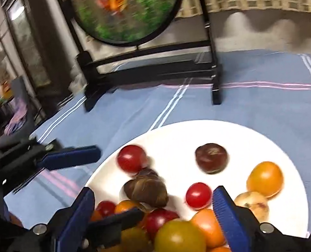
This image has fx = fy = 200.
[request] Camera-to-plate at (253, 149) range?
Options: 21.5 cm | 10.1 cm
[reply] 21.5 cm
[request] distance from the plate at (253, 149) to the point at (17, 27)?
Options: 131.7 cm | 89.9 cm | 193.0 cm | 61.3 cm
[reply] 193.0 cm
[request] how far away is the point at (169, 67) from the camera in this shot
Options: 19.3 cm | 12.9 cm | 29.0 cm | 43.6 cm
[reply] 43.6 cm
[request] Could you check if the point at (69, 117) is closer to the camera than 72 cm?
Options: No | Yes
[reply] Yes
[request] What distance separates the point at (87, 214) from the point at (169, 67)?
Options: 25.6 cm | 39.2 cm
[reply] 39.2 cm
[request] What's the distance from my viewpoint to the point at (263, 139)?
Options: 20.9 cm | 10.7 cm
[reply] 20.9 cm
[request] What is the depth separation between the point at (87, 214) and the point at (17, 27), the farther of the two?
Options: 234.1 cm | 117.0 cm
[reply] 117.0 cm
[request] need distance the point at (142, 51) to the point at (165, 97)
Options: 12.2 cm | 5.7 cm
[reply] 12.2 cm
